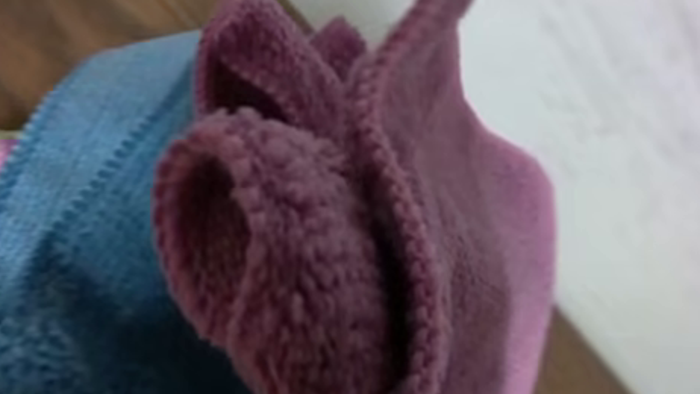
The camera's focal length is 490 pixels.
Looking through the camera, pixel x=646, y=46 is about 8.9 inches away.
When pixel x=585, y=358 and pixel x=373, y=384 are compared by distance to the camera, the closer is pixel x=373, y=384.
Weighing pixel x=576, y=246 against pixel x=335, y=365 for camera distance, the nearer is pixel x=335, y=365.
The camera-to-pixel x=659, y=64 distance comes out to 9.0 inches.
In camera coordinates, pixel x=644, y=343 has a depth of 15.2 inches.
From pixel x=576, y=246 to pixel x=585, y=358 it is 4.6 inches.
